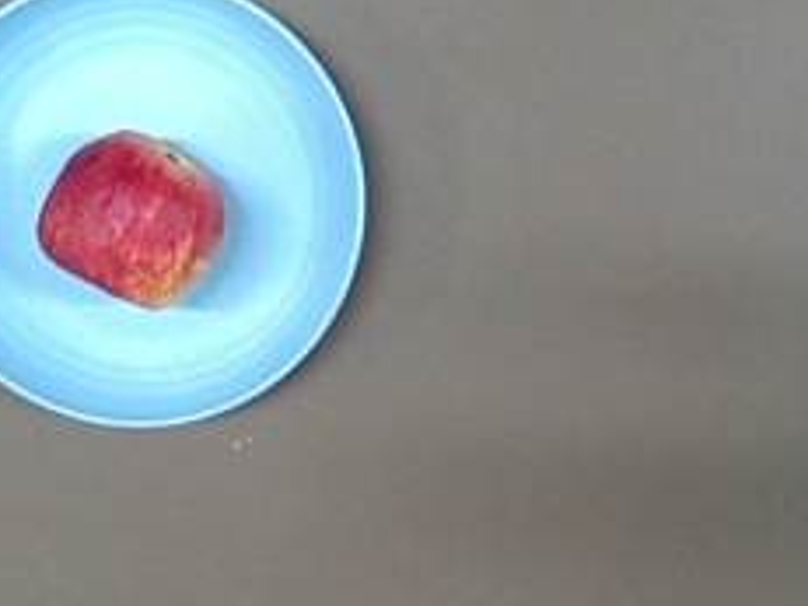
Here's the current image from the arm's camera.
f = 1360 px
### Which one is the better candidate to be covered up by placing the other over it, the blue plate at (169,57) or the apple?
the apple

### Would making a life-size cutout of the blue plate at (169,57) as large as the apple really is require scaling it up?
no

### Scanning sideways across the image, starting from which edge, left or right, would the apple turn up later?
right

